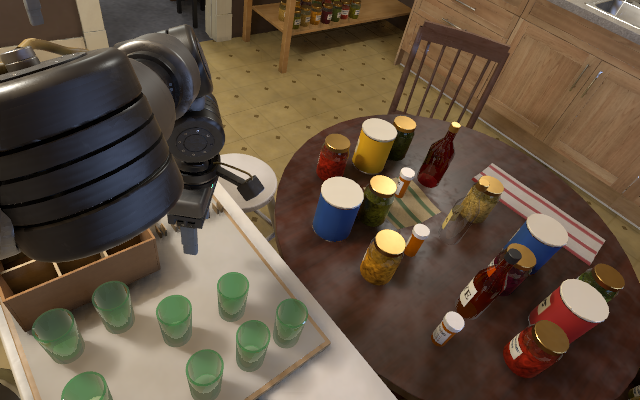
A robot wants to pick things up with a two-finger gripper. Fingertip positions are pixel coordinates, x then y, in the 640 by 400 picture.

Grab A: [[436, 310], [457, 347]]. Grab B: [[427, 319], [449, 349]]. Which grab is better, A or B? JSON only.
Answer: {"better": "A", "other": "slips"}

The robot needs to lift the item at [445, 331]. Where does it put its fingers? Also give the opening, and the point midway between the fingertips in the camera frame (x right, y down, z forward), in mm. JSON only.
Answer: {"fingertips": [[437, 316], [460, 338]], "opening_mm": 61, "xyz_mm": [270, 267, 855]}

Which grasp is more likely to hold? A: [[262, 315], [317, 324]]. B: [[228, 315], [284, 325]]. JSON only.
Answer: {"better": "A", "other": "slips"}

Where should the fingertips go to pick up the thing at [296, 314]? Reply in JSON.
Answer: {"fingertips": [[268, 316], [310, 328]]}

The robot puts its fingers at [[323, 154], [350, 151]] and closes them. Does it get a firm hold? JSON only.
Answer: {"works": true}

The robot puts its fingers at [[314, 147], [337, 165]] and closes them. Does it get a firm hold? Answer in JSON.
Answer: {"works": false, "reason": "slips"}

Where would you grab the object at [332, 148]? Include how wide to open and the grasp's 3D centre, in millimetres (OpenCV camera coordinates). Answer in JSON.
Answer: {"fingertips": [[320, 146], [351, 154]], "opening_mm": 89, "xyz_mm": [43, -137, 1134]}

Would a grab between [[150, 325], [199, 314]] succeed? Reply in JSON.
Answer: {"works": true}

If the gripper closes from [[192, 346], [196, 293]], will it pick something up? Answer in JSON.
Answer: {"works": false, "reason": "slips"}

